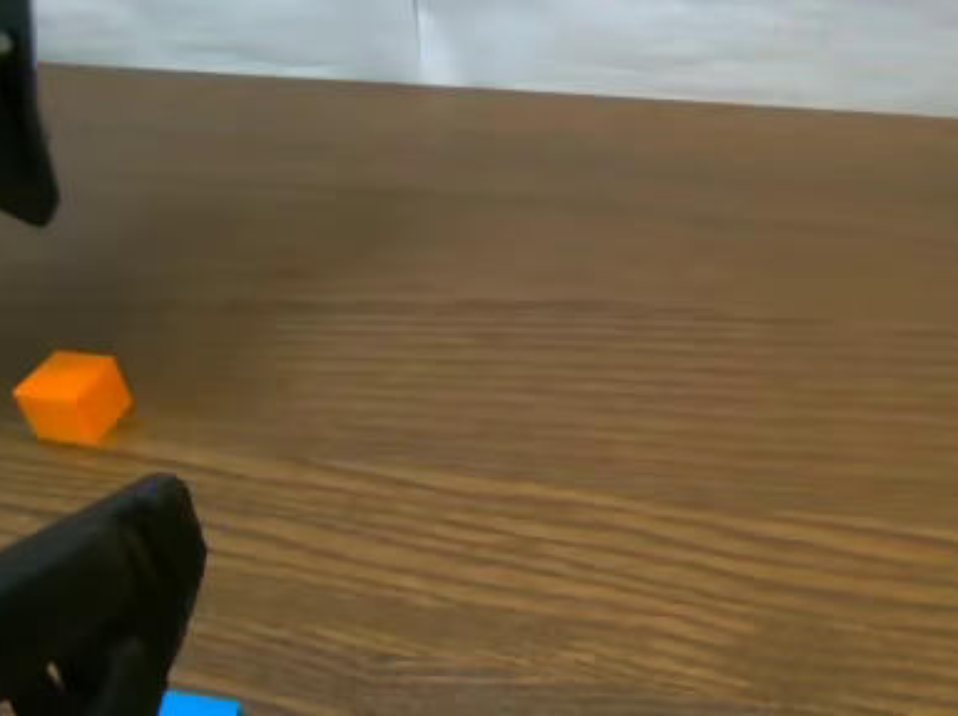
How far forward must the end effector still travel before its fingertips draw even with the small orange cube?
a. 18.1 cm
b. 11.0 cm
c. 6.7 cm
a
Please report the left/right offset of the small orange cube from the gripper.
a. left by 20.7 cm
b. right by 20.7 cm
a
